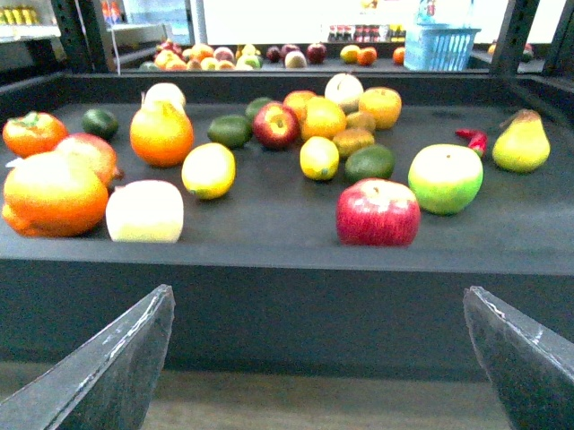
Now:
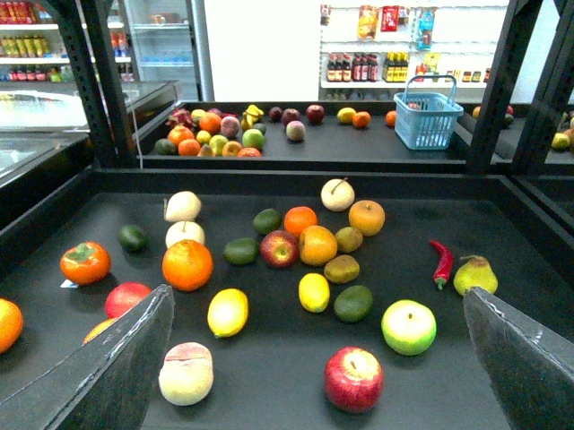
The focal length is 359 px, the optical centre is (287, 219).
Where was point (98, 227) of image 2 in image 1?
hidden
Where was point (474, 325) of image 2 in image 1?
on the gripper
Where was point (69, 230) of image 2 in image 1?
hidden
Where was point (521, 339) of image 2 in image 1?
on the gripper
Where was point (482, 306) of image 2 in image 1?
on the gripper
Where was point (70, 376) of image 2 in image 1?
on the gripper
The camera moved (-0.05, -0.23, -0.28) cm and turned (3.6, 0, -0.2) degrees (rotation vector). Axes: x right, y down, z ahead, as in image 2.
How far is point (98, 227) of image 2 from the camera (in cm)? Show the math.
Match in image 1: hidden, so can't triangulate
Depth by eye ≈ 91.7 cm
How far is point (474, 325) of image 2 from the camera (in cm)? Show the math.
Match in image 1: it moves with the camera, so can't triangulate
Depth by eye ≈ 9.4 cm
